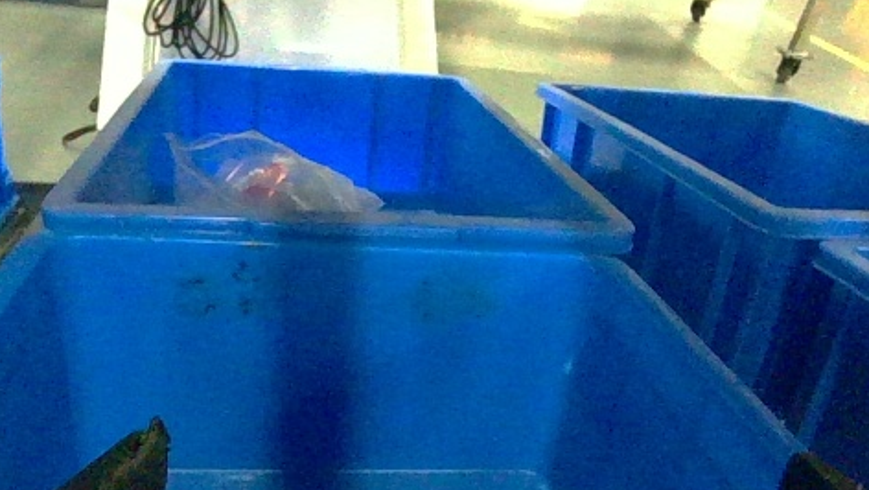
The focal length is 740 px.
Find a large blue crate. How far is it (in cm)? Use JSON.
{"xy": [459, 177], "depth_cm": 80.6}
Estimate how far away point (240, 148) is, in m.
0.669
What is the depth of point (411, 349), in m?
0.437
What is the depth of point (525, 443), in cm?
47.5
